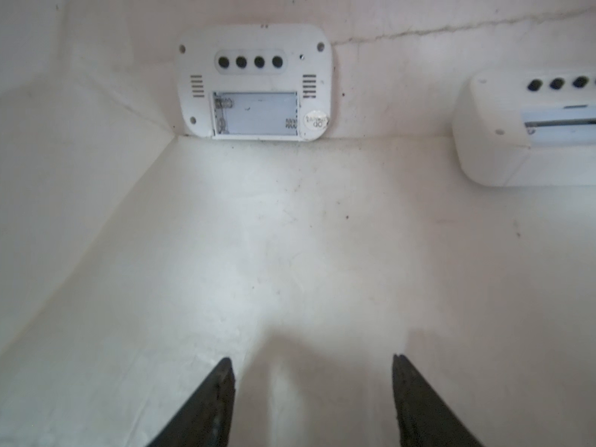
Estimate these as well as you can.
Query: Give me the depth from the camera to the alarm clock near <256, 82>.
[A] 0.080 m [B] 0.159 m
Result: B
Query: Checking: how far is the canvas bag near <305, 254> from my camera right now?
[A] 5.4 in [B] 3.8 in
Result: A
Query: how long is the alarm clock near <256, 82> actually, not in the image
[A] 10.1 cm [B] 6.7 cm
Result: A
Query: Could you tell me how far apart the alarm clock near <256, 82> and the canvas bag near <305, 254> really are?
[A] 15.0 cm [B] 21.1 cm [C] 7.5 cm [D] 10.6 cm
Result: D
